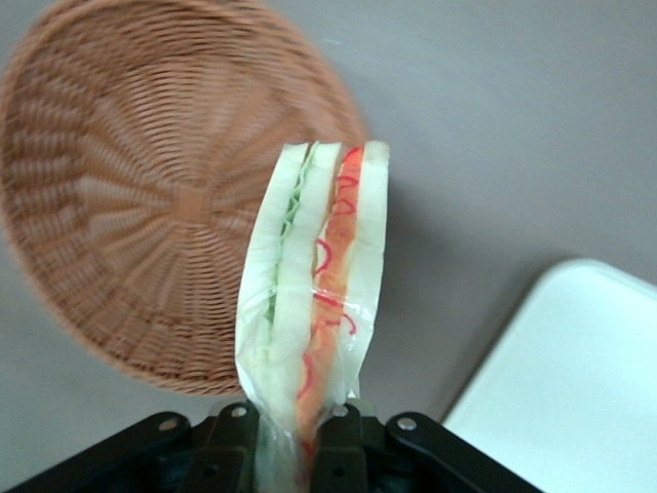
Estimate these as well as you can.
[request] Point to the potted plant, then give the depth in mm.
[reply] Not in this picture.
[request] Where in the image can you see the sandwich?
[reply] (319, 298)
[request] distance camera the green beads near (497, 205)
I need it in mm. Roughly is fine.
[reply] Can't see any green beads.
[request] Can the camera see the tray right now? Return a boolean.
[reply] True
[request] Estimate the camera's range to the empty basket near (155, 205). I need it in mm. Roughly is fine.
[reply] 326
